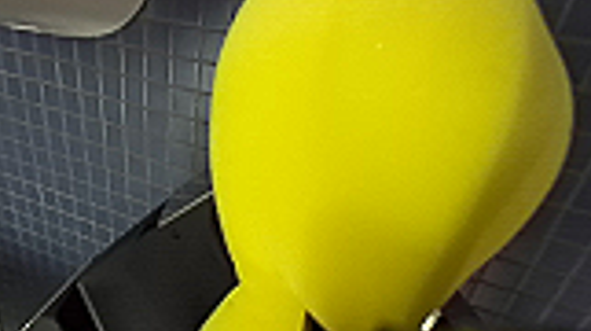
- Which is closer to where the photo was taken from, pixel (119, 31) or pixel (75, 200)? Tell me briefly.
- The nearer one is pixel (119, 31).
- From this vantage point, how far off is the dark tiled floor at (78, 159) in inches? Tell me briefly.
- It's roughly 24.9 inches from the lens.
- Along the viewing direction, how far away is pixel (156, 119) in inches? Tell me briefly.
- Depth: 21.7 inches.
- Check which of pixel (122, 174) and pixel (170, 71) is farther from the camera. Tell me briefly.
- I think pixel (122, 174).
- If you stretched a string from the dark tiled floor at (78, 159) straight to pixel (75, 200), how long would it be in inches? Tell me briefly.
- ~4.1 inches
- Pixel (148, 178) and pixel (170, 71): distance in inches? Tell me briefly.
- My estimate is 8.4 inches.
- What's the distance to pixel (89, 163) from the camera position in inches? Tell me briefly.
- Depth: 24.7 inches.
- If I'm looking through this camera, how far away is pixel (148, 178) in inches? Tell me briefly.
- Close to 23.7 inches.
